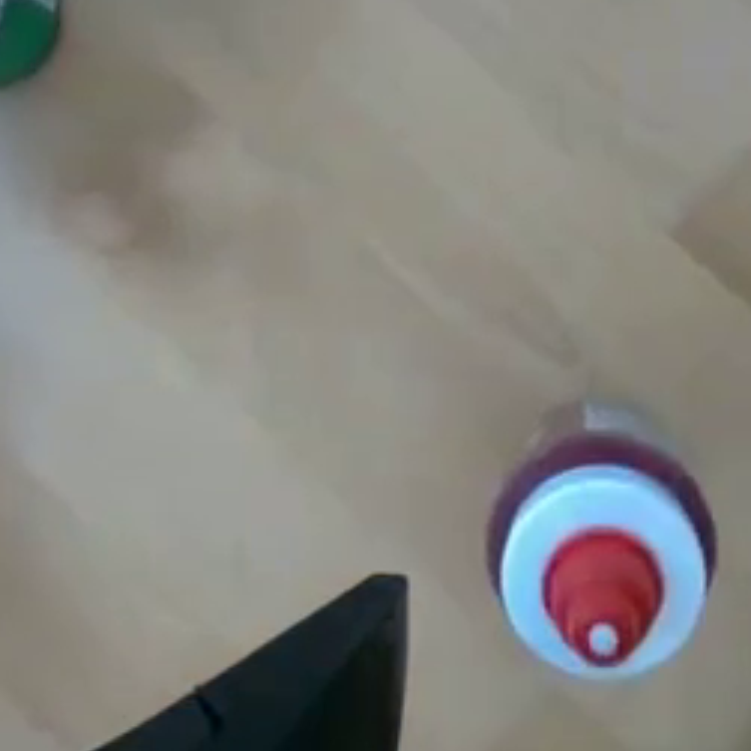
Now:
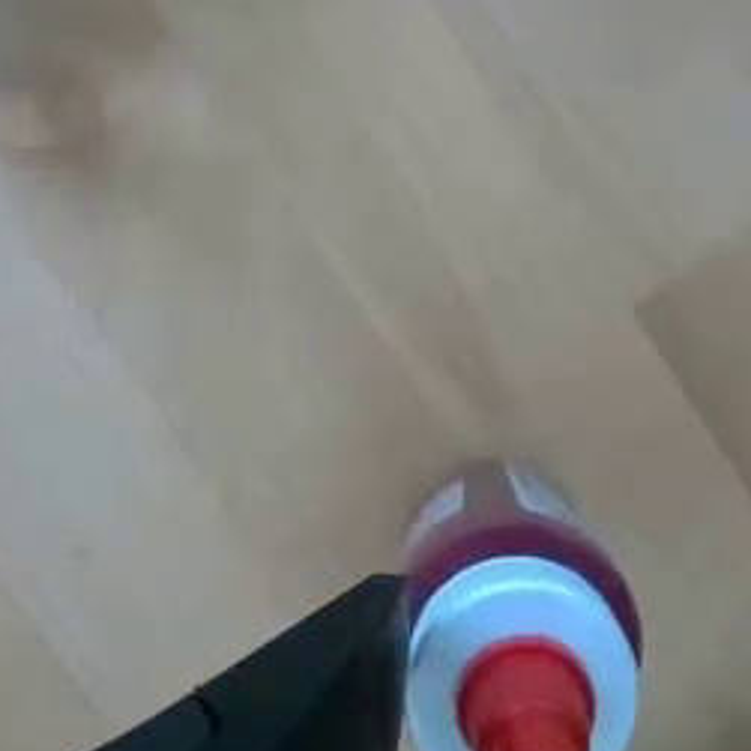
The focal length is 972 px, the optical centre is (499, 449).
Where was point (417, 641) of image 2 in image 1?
[510, 552]
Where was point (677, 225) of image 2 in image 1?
[691, 144]
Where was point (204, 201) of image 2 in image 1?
[268, 243]
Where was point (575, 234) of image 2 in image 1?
[598, 180]
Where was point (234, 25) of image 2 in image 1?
[254, 83]
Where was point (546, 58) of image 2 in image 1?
[530, 27]
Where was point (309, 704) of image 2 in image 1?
on the gripper
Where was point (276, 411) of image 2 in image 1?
[374, 409]
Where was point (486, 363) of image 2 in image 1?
[546, 318]
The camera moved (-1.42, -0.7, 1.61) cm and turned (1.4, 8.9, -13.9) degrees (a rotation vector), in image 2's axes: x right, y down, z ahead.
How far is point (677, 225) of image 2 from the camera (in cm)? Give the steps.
Same point in image 1: (691, 144)
Lens distortion: small
With the camera's turn undone = (691, 144) rotated by (-1.4, -8.9, 13.9) degrees = (601, 212)
Parallax in x = 601 - 677 = -76 px
Pixels from centre = 601 - 499 = 102 px
Depth = (focal length * move right - pixels from centre * move ahead) / parallax = (972 * (-1.42) - 102 * 1.61) / (-76) = (-1380.24 - 164.22) / (-76) = -1544.46 / (-76) = 20.3 cm
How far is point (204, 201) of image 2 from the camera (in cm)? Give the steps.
Same point in image 1: (268, 243)
Lens distortion: small
With the camera's turn undone = (268, 243) rotated by (-1.4, -8.9, 13.9) degrees = (162, 188)
Parallax in x = 162 - 204 = -42 px
Pixels from centre = 162 - 499 = -337 px
Depth = (focal length * move right - pixels from centre * move ahead) / parallax = (972 * (-1.42) - (-337) * 1.61) / (-42) = (-1380.24 - (-542.57)) / (-42) = -837.67 / (-42) = 19.9 cm
